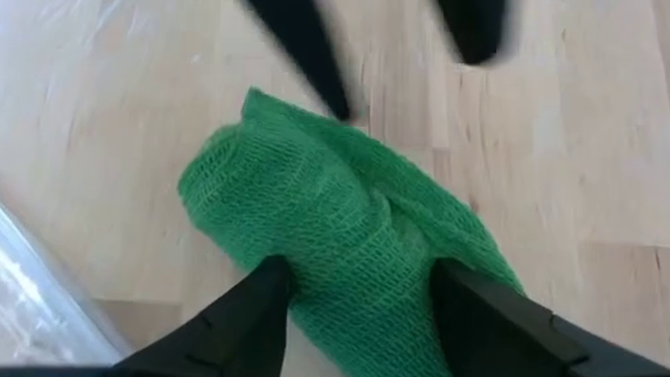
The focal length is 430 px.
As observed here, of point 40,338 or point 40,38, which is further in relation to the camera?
point 40,38

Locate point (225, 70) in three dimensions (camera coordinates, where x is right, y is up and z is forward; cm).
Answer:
(-3.7, 4.0, 14.4)

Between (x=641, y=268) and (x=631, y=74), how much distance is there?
6.8 cm

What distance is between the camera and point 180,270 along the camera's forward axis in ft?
0.42

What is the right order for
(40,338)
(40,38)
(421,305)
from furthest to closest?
(40,38), (40,338), (421,305)

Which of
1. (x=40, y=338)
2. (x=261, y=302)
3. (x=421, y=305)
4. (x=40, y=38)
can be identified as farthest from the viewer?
(x=40, y=38)

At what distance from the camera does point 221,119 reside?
140 mm

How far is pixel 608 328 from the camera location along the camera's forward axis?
0.426ft

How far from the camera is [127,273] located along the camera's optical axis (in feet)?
0.41

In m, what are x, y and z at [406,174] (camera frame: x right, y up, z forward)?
(0.018, 0.004, 0.111)

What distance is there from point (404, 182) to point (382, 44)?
0.06 meters

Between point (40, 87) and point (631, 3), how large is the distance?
0.21m

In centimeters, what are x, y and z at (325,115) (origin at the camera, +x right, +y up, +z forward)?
(-0.3, 2.4, 14.1)

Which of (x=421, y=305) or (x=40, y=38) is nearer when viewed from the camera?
(x=421, y=305)

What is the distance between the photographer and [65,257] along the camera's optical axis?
12.6 cm

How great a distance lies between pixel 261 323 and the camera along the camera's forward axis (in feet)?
0.24

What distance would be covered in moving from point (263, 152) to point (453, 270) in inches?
2.12

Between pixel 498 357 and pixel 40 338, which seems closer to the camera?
pixel 498 357

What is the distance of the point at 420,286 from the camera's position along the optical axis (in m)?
0.10

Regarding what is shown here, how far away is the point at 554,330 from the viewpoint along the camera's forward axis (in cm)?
6.7

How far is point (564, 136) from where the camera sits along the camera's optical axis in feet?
0.47

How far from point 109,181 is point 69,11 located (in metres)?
0.06

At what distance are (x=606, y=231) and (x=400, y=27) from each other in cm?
9.6
